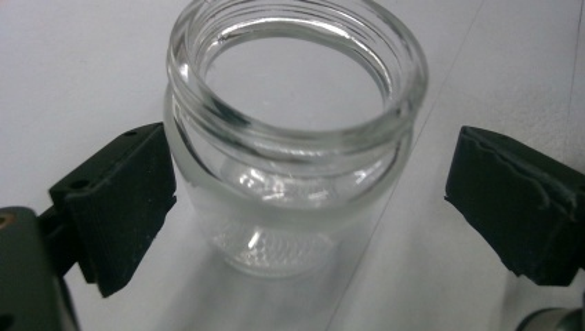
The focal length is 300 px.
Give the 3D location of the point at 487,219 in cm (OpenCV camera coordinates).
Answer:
(5.1, 1.4, 7.8)

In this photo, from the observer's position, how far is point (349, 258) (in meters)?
0.149

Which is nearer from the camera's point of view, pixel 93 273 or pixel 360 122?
pixel 93 273

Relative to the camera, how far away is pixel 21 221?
0.061m

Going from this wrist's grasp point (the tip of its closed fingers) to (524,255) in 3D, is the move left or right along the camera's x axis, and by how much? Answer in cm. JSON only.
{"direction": "right", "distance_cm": 4.9}

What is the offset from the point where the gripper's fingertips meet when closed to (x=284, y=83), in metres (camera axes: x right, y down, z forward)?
(-0.010, -0.051, 0.094)

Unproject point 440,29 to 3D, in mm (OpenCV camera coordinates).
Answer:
(134, -123, 268)

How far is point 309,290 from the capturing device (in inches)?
5.47

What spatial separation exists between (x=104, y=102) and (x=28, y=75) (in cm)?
5.3

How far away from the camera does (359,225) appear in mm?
159

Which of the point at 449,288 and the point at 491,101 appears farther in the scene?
the point at 491,101

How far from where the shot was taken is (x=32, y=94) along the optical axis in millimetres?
176

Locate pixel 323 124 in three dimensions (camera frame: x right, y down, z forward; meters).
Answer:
(0.020, -0.026, 0.191)

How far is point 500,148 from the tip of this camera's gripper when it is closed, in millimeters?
58

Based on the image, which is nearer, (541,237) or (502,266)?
(541,237)

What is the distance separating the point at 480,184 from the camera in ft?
0.261

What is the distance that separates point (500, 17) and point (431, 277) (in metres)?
0.286

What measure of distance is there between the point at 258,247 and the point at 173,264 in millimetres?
40

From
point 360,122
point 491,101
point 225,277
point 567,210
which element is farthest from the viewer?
point 491,101

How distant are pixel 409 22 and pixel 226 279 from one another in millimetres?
260

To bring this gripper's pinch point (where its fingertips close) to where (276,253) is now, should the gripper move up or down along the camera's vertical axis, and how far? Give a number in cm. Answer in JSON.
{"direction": "down", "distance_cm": 4.7}

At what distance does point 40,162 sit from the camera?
15.5 cm

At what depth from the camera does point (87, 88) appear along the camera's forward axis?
0.183 metres

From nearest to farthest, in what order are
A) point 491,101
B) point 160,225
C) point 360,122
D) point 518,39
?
1. point 160,225
2. point 360,122
3. point 491,101
4. point 518,39

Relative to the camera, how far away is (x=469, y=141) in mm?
82

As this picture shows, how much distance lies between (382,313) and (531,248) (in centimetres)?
8.7

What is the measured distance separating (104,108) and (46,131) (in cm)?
3.1
